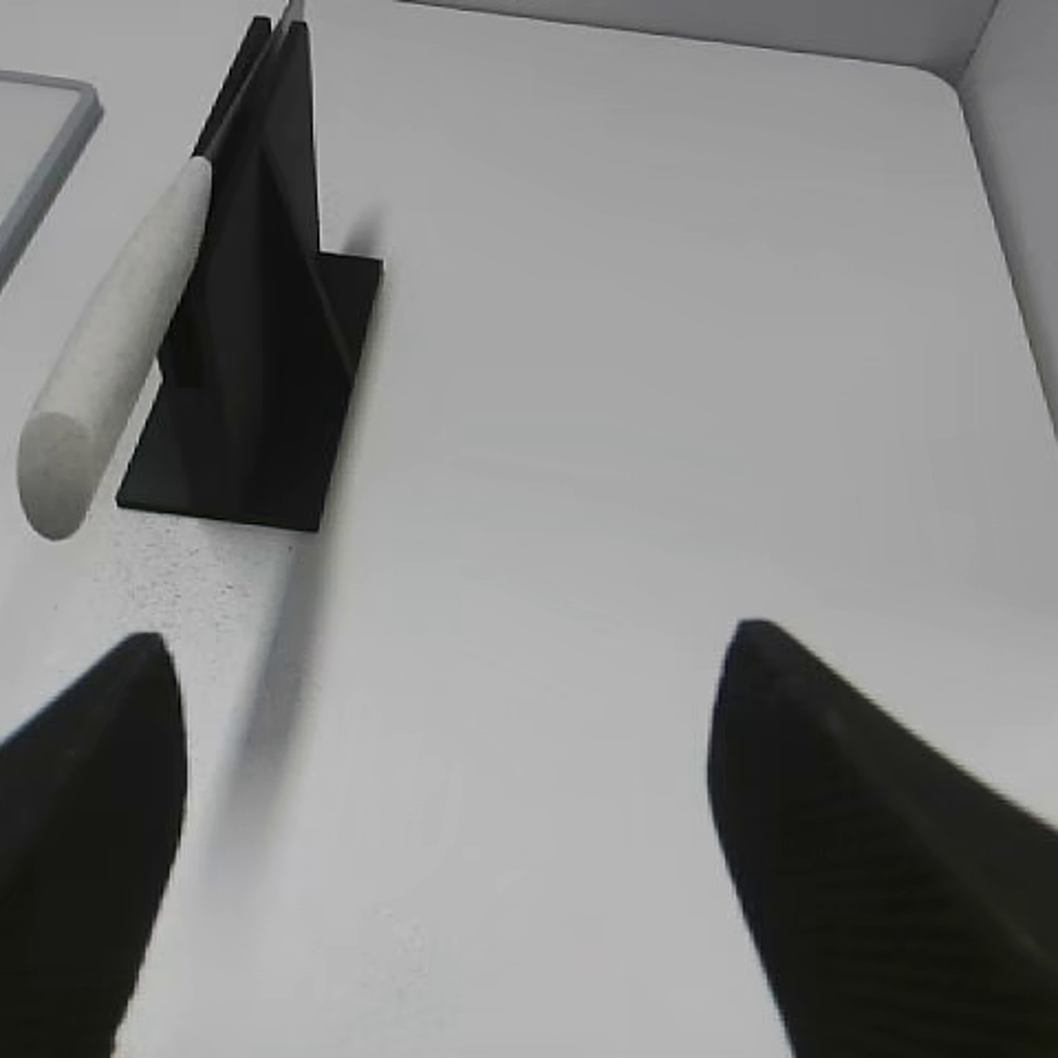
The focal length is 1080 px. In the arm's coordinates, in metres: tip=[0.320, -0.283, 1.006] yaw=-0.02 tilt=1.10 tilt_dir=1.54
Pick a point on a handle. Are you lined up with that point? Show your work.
Handle: pixel (122, 340)
Spot straight below the gripper: below the picture
Gap right in the picture ≈ -0.081 m
Gap up in the picture ≈ 0.149 m
Picture right, in the arm's axes = (cos(yaw), sin(yaw)) = (cos(-0.02), sin(-0.02)) = (1.000, -0.020)
Picture up, in the arm's axes = (-sin(yaw), cos(yaw)) = (0.020, 1.000)
Move = gap right × picture right + gap up × picture up = -0.081 × (1.000, -0.020) + 0.149 × (0.020, 1.000) = (-0.078, 0.151) m
New position = tip + move = (0.320, -0.283) + (-0.078, 0.151) = (0.242, -0.132) m
Distance to move = √((-0.078)² + 0.151²) = 0.170 m
Lined up (within 0.02 m)? 0.170 ≥ 0.02, so no
